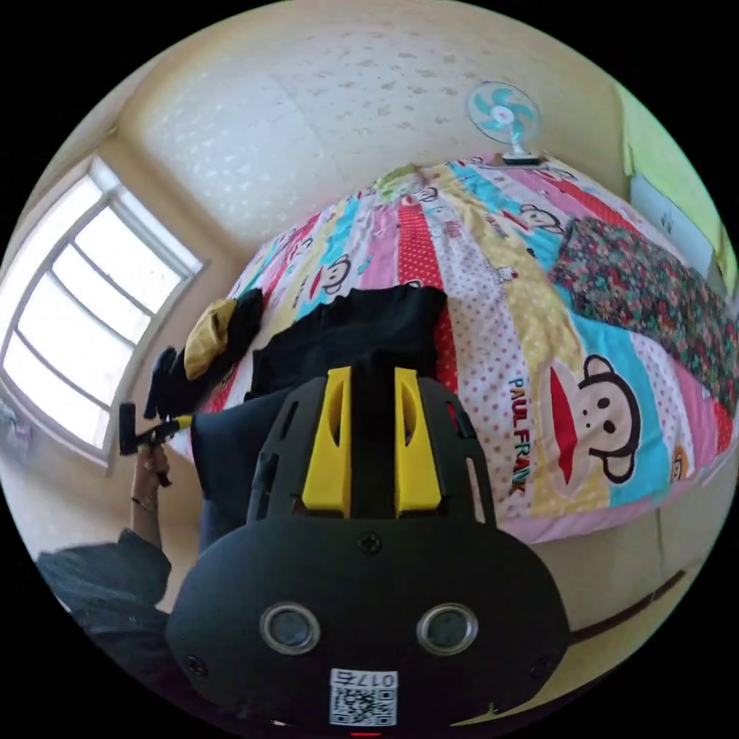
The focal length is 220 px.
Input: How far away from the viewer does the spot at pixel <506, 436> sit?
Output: around 22.1 cm
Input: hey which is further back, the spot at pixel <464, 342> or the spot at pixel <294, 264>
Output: the spot at pixel <294, 264>
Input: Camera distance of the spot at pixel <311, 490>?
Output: around 6.2 cm
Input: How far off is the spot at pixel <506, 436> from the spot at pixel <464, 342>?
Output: around 15.2 cm
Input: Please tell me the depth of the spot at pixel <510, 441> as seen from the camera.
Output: around 21.6 cm
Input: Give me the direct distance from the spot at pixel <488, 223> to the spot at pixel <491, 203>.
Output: around 14.6 cm
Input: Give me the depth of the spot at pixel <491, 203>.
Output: around 46.3 cm
